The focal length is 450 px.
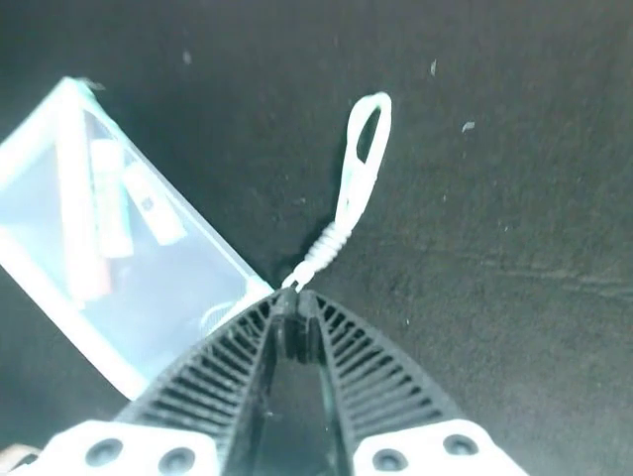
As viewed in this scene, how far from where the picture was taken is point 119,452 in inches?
2.95

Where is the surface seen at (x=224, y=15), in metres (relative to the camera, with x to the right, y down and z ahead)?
(-0.074, -0.179, 0.361)

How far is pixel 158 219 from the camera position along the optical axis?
341 mm

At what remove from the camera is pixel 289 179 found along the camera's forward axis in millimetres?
336

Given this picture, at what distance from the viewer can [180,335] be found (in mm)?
327

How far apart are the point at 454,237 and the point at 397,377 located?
0.778 ft

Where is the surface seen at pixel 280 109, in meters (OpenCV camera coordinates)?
(-0.027, -0.099, 0.345)

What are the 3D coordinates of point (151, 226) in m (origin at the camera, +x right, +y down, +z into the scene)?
(-0.125, -0.009, 0.341)

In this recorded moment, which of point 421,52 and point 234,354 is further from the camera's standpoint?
point 421,52

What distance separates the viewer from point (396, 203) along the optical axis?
32.6cm

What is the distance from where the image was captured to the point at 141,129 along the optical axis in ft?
1.167

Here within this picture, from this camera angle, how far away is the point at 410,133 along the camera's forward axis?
1.086 ft

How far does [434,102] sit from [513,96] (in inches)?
2.20

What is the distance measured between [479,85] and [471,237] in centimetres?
11.2

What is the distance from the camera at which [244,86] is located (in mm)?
351

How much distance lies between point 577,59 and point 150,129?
324 mm

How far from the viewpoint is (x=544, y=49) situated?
0.328 meters

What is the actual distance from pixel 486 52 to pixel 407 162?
0.330 feet

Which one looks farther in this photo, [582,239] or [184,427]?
[582,239]

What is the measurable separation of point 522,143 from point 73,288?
0.346m
